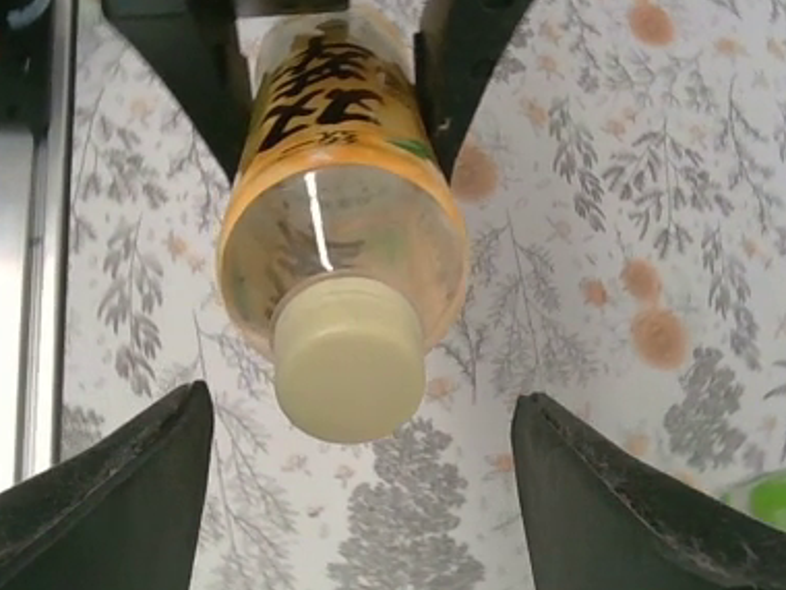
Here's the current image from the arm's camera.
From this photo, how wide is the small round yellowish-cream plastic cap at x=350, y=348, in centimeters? 2.7
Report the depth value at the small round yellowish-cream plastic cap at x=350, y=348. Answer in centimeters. 14.9
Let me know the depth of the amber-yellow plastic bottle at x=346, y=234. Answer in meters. 0.169
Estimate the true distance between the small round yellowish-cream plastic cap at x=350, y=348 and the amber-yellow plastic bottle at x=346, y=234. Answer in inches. 1.2
